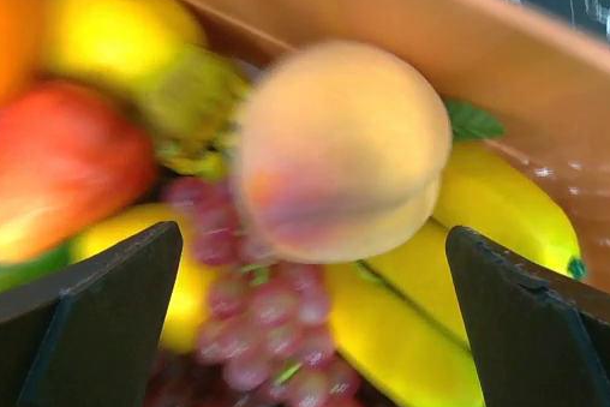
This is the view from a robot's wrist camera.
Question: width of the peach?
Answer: 0.069 m.

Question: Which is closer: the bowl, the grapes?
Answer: The bowl.

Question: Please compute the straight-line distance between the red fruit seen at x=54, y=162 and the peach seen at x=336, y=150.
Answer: 0.110 m.

